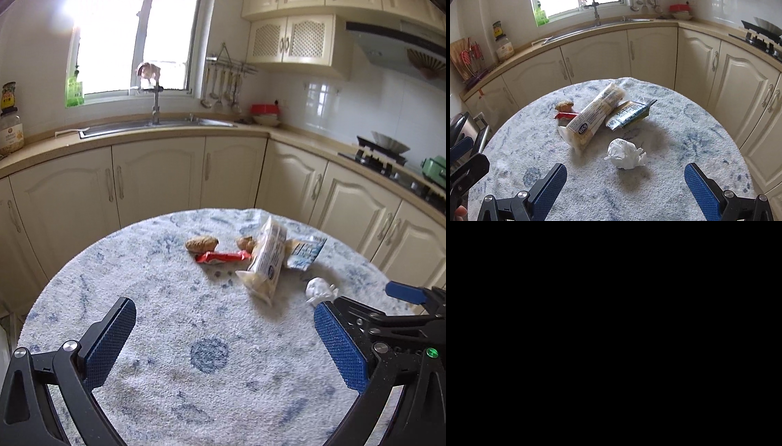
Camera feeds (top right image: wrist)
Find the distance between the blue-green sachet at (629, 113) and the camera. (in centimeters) 20 cm.
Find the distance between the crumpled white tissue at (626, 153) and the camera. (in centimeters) 16 cm.
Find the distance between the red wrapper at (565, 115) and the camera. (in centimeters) 24 cm.
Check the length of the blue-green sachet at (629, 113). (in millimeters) 84 mm.
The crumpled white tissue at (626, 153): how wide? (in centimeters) 3 cm.
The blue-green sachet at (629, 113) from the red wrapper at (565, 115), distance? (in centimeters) 12 cm.
